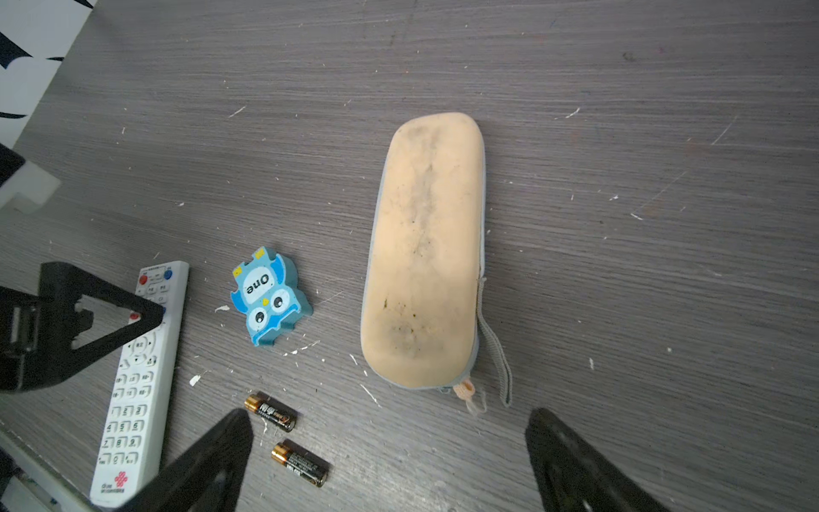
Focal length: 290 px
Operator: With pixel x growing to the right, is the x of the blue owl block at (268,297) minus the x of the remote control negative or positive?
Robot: positive
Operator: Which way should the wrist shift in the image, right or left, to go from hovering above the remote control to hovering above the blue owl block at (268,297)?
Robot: right
